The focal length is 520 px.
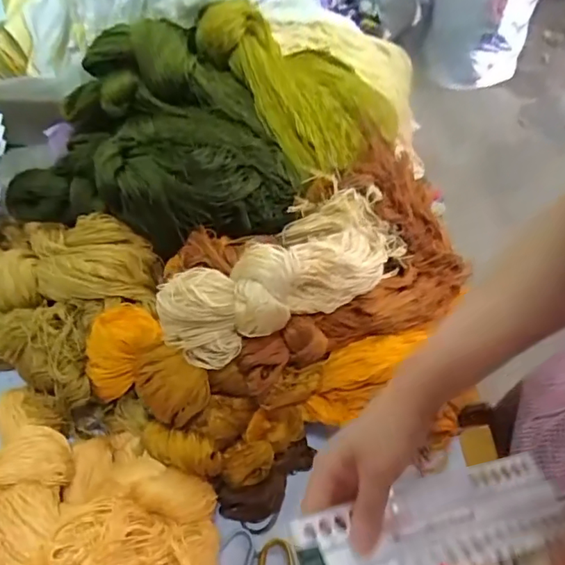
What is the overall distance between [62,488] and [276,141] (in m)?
0.486

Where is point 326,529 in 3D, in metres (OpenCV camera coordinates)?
(0.033, 0.185, 0.372)

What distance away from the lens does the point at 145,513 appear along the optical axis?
48.8cm

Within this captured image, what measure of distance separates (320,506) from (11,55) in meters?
0.813

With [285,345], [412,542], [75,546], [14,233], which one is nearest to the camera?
[412,542]

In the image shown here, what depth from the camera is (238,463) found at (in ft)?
1.870

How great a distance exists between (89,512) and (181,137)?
1.551ft

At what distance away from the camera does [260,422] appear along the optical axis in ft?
1.925

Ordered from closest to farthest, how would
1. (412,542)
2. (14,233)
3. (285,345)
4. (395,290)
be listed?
(412,542)
(285,345)
(395,290)
(14,233)

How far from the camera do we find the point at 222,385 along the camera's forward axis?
0.541 m

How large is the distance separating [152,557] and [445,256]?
0.505 meters

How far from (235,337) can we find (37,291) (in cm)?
30.6

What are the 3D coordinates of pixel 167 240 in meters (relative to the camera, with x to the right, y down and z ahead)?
(-0.154, -0.054, 0.695)

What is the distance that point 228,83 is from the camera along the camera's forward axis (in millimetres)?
700

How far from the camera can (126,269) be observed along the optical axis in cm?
64.2

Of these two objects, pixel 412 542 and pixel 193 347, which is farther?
pixel 193 347

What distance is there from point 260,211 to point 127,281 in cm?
18.7

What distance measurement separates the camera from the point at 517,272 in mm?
407

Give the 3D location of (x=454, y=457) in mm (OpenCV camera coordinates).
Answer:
(217, 224, 662)

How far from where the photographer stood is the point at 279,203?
677mm

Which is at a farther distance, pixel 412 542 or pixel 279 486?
pixel 279 486

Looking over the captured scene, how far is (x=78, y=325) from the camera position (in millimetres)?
615

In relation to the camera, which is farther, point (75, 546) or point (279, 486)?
point (279, 486)
